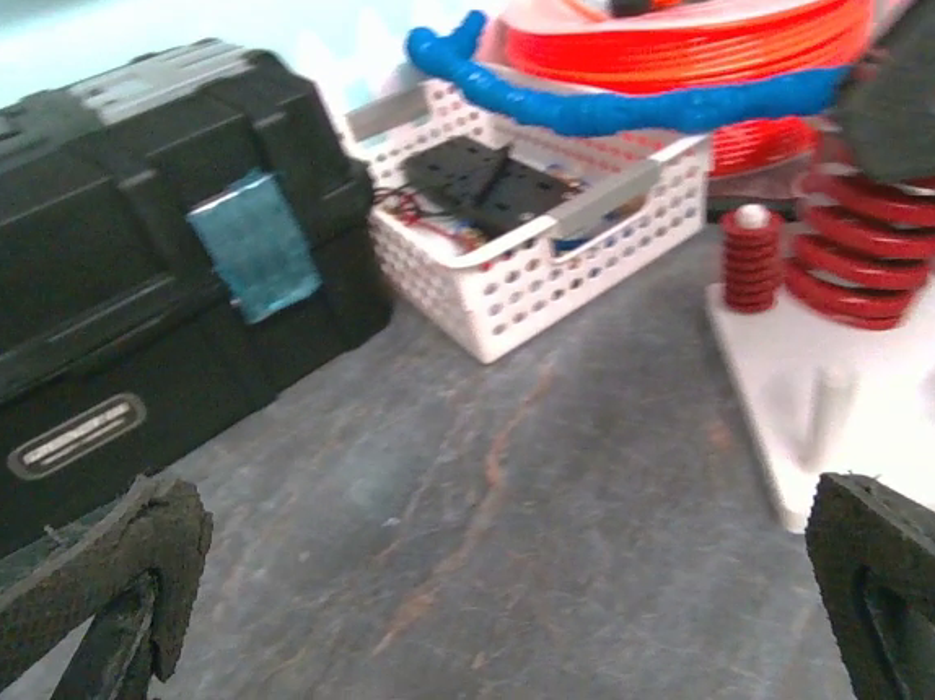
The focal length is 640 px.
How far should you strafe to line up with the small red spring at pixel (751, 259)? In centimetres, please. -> Close to 12.6 cm right.
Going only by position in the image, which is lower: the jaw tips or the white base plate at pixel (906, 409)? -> In the image, the jaw tips appear lower than the white base plate at pixel (906, 409).
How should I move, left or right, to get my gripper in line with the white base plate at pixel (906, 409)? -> Right!
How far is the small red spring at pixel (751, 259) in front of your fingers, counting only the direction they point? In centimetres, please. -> The small red spring at pixel (751, 259) is 24.7 cm ahead.
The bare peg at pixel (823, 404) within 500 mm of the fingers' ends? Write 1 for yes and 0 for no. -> 1
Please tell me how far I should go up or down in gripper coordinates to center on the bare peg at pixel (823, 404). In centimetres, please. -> The gripper's vertical error to the bare peg at pixel (823, 404), expressed in its own frame, is 6.9 cm down.
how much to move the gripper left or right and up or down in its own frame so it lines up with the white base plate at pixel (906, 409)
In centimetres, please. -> The sideways and vertical offset from the gripper's axis to the white base plate at pixel (906, 409) is 17.9 cm right and 9.0 cm down.
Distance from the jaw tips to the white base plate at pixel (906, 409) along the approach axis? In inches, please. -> About 6.7 in.
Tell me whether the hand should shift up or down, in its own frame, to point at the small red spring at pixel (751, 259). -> In gripper coordinates, pointing straight at the small red spring at pixel (751, 259) requires the gripper to move down.
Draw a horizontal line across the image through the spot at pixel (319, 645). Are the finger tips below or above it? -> The finger tips appear above the spot at pixel (319, 645) in the image.
